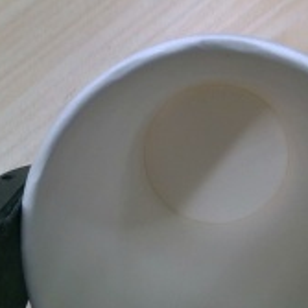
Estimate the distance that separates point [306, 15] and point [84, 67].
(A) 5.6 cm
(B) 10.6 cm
B
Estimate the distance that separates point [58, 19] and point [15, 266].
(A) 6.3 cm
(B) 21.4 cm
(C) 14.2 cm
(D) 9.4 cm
C
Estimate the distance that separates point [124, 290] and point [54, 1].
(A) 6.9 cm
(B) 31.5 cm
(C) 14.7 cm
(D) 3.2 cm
C
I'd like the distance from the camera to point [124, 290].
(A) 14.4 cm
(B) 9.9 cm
B
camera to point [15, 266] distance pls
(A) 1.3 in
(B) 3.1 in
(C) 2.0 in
B
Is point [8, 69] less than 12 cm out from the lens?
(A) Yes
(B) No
B
